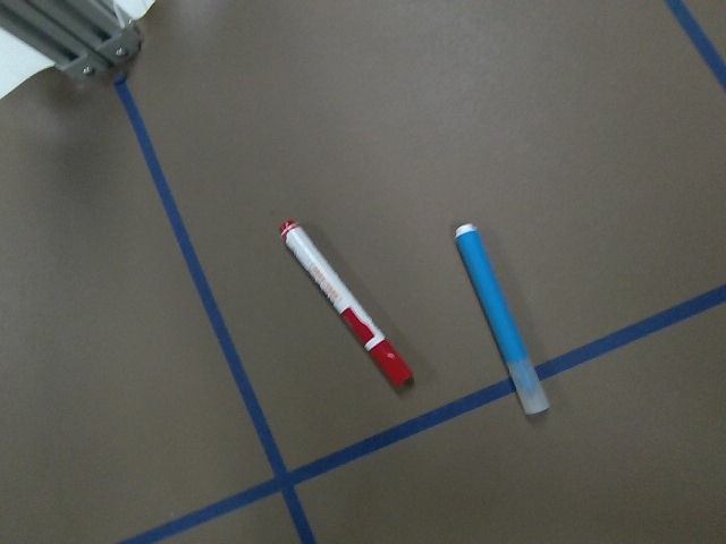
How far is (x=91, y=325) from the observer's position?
386mm

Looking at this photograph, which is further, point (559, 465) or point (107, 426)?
point (107, 426)

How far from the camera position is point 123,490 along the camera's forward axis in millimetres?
366

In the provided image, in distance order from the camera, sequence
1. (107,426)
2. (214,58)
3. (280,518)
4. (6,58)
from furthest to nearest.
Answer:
1. (6,58)
2. (214,58)
3. (107,426)
4. (280,518)

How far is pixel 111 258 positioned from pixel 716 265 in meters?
0.411

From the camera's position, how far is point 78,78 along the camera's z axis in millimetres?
416

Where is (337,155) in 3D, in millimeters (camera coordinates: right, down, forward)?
(-18, -81, 372)

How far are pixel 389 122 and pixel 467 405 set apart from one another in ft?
0.654

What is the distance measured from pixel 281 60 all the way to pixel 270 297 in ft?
0.579

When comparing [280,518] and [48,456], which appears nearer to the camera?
[280,518]

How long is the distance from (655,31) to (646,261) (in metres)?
0.155

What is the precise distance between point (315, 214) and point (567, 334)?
185mm

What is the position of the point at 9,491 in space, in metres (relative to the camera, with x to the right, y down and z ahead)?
(-0.258, 0.162, 0.379)

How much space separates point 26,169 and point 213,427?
0.255m

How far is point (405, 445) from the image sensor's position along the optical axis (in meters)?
0.339

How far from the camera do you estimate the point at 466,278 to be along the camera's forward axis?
0.345 m

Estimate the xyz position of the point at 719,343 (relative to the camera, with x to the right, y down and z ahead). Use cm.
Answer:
(21.6, 4.5, 31.6)

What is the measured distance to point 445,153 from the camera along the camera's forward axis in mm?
359

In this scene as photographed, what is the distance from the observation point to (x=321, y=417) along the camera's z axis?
35.0cm

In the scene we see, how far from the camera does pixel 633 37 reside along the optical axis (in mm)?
348

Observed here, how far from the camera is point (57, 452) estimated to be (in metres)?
0.377

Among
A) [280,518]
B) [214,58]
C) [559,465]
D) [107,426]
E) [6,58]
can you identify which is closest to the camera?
[559,465]
